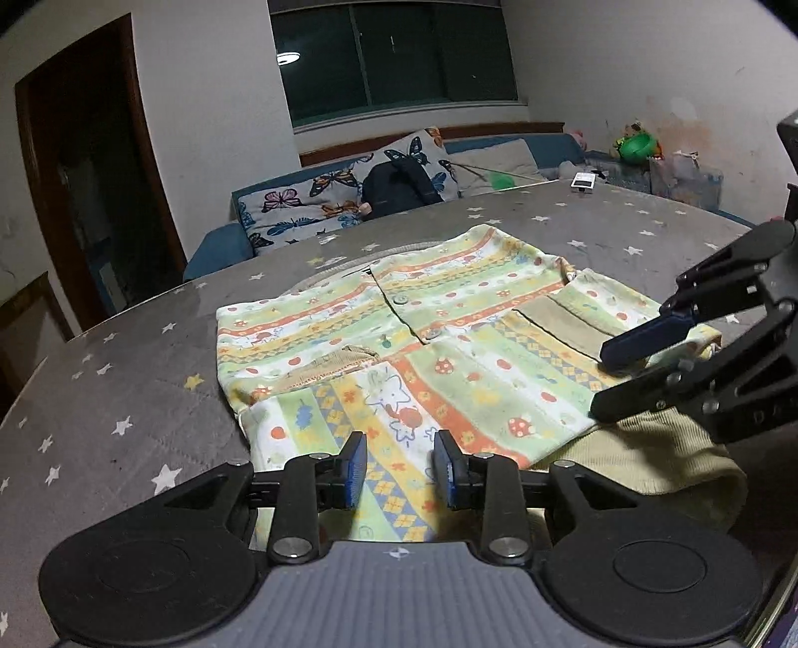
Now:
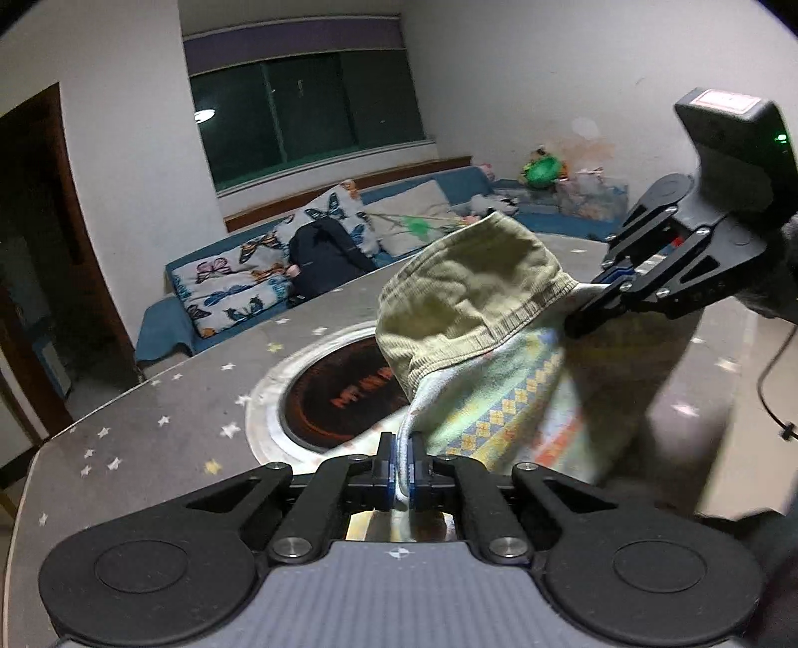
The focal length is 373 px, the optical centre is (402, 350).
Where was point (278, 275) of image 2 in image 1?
[349, 213]
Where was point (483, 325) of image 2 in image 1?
moved
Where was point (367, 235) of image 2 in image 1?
[448, 184]
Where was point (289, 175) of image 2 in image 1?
[372, 118]
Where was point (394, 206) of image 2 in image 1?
[480, 159]
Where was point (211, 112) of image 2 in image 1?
[296, 55]
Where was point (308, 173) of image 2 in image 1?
[393, 118]
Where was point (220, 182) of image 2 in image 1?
[298, 118]
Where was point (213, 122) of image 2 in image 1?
[296, 63]
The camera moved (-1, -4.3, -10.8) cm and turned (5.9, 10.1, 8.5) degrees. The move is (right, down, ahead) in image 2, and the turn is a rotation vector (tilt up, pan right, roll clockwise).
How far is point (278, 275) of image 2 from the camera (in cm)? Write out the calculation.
In image 1: (349, 213)
Lens distortion: too large to triangulate
Depth by eye ≈ 180.2 cm
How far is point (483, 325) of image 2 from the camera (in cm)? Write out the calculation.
In image 1: it moved, so can't triangulate
Depth by eye ≈ 18.2 cm
